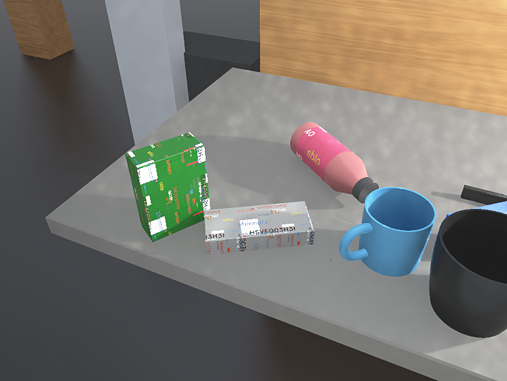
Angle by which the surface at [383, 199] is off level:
89 degrees
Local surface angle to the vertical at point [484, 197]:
0 degrees
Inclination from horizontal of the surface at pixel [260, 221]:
0 degrees
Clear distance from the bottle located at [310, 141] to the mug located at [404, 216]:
1.5 in
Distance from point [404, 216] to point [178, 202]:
10.0 in
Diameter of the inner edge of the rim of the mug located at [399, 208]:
2.6 in
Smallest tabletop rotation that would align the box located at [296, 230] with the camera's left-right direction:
7 degrees
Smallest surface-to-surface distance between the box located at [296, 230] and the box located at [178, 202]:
0.2 in
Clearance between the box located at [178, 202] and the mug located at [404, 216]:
6.4 in
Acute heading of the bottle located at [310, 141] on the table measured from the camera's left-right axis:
63 degrees
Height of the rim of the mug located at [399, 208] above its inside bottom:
2.4 in
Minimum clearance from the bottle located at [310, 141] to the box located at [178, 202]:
5.9 in
